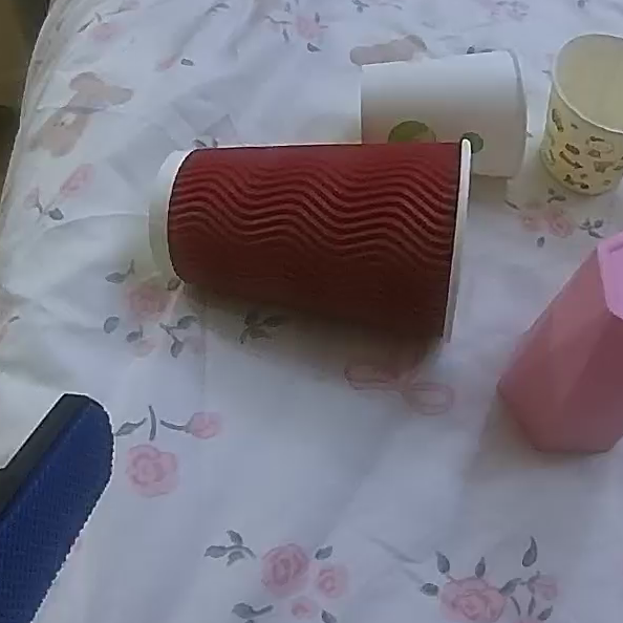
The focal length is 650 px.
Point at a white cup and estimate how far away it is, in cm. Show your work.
Pixel: (448, 108)
Endpoints: (359, 120), (529, 114)
Apparent size = sqrt((529 - 359)^2 + (120 - 114)^2) = 170 px
True size: about 8.3 cm
Distance = focal length * true size / apparent size = 650 * 8.3 / 170 = 31.7 cm
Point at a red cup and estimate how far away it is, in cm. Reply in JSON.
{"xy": [317, 239], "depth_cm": 24.1}
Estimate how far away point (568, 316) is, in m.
0.224
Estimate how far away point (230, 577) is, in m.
0.203
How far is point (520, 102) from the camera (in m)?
0.303
